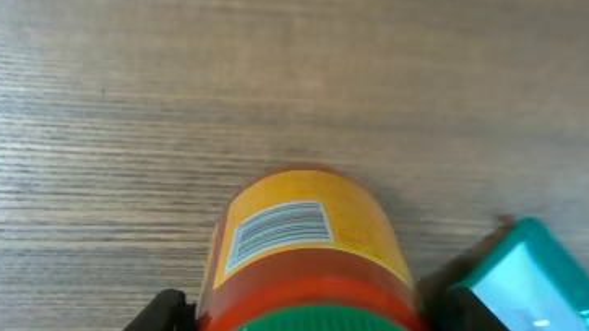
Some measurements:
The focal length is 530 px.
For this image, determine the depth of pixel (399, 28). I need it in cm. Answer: 23.4 centimeters
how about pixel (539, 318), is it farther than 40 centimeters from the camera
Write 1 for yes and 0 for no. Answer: 0
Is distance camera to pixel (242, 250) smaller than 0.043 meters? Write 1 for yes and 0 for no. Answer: 0
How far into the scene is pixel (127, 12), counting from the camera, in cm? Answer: 22.1 centimeters
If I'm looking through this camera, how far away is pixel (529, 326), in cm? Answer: 21.9 centimeters
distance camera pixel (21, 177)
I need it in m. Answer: 0.214 meters
